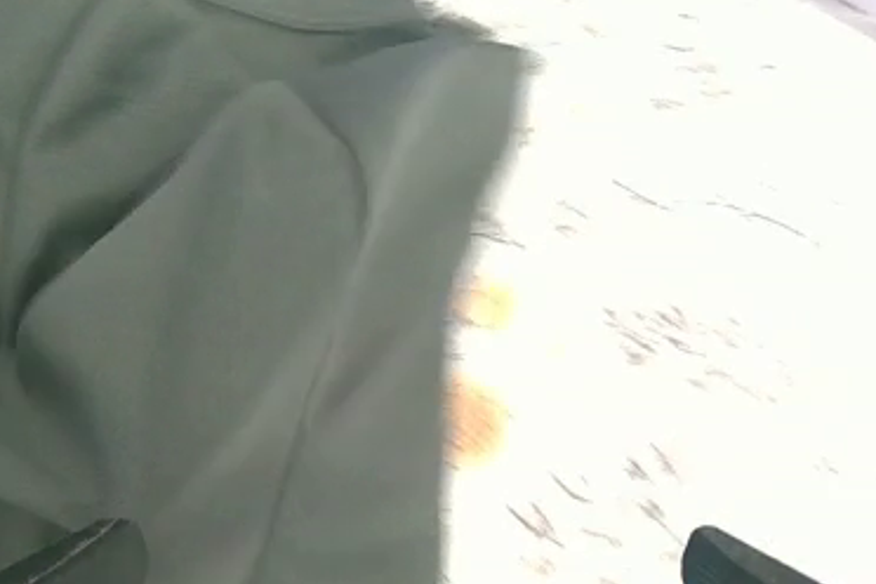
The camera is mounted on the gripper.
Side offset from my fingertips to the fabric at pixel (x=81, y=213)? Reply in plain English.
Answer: With respect to the gripper tips, the lateral displacement of the fabric at pixel (x=81, y=213) is 8.4 centimetres left.
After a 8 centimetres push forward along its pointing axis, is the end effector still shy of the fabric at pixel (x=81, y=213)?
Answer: Yep.
